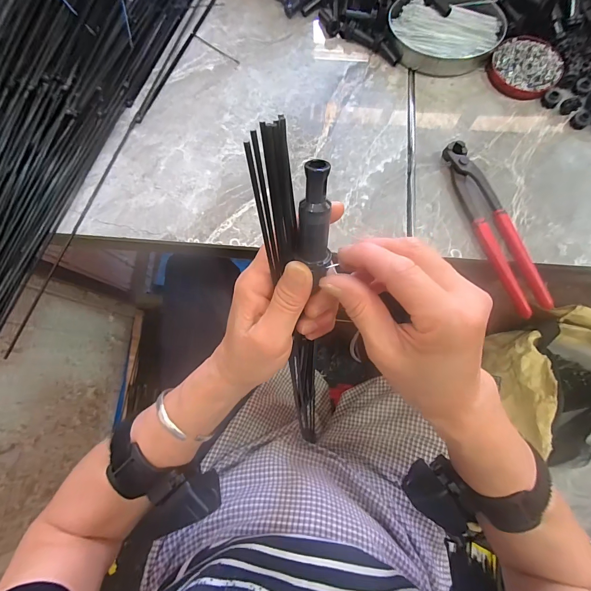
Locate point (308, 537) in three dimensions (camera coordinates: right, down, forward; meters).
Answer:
(0.013, 0.240, 0.315)

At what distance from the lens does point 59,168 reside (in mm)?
366

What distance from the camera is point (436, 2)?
15.25 inches

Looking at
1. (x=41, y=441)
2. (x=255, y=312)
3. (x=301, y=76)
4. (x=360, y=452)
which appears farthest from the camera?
(x=41, y=441)

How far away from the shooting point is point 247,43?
0.413 m

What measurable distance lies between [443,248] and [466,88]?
21.4 cm

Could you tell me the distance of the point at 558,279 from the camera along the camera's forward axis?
1.759 ft

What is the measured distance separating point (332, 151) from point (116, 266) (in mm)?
796

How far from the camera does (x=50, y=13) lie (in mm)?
348

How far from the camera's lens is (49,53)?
1.143 feet

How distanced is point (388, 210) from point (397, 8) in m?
0.264

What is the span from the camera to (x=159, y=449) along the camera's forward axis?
0.256 metres

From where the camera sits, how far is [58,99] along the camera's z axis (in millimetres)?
355

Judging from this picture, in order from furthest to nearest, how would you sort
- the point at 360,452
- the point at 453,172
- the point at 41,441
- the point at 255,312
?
the point at 41,441, the point at 360,452, the point at 453,172, the point at 255,312

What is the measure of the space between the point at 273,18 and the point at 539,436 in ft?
2.194

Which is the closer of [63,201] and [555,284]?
[63,201]

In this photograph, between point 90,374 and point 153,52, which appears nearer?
point 153,52

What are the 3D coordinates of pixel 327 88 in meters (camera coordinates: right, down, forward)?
(0.039, -0.257, 0.395)

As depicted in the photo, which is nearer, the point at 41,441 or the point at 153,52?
the point at 153,52

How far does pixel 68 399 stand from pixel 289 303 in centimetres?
84.2

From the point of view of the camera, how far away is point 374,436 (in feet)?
1.504

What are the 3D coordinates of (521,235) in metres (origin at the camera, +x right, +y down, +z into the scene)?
(0.246, -0.066, 0.346)

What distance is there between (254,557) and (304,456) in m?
0.155
